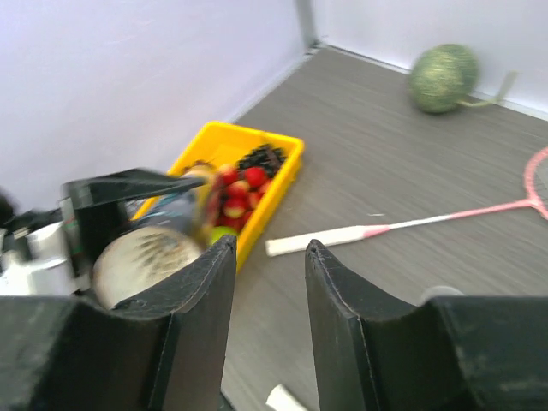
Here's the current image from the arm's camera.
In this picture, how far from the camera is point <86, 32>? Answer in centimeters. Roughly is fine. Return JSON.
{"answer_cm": 59}
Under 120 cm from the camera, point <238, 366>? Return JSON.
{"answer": true}
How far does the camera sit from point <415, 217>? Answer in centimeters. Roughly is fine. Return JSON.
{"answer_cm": 55}
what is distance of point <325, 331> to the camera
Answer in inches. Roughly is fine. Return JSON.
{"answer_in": 4}
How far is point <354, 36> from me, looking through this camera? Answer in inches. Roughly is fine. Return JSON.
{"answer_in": 32}
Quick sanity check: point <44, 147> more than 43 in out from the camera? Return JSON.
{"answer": false}
